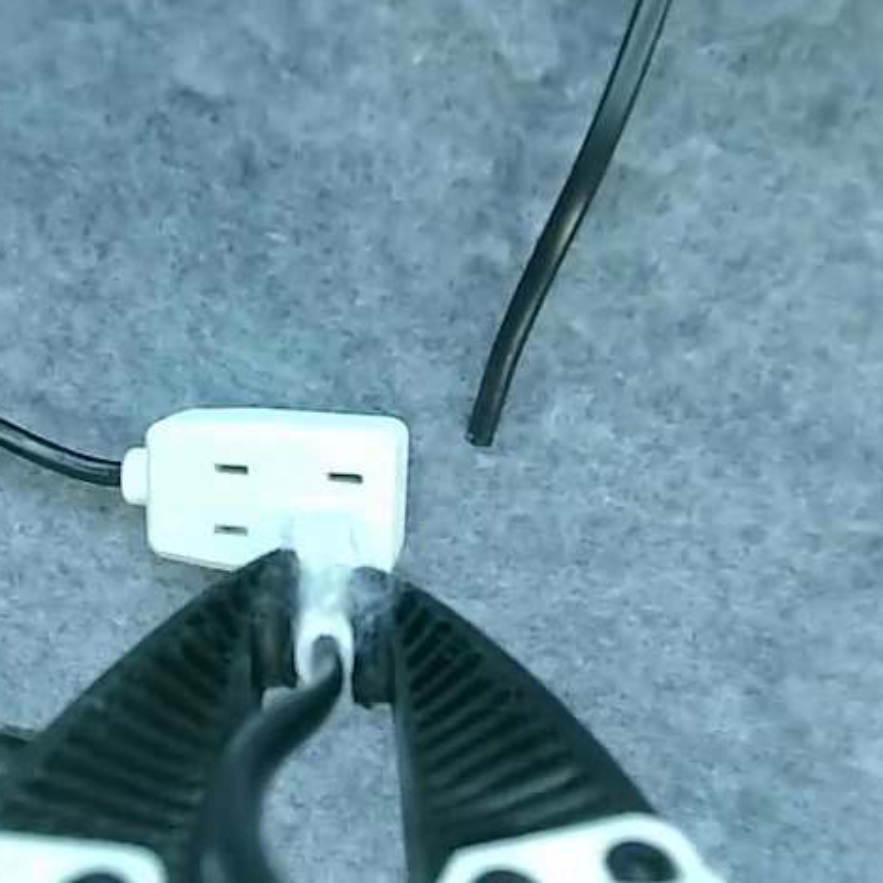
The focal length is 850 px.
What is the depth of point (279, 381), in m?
0.171
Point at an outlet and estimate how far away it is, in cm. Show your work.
Pixel: (273, 479)
Edge pixels: (121, 487), (407, 491)
Span in the image = sqrt((407 - 121)**2 + (491 - 487)**2) = 286 px
Physical span ~ 5.8 cm
Distance from the camera = focal length * physical span / span in the image = 850 * 5.8 / 286 = 17.2 cm
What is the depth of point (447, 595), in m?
0.176
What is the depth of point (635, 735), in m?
0.177
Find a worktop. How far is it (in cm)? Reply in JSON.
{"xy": [742, 206], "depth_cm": 15.1}
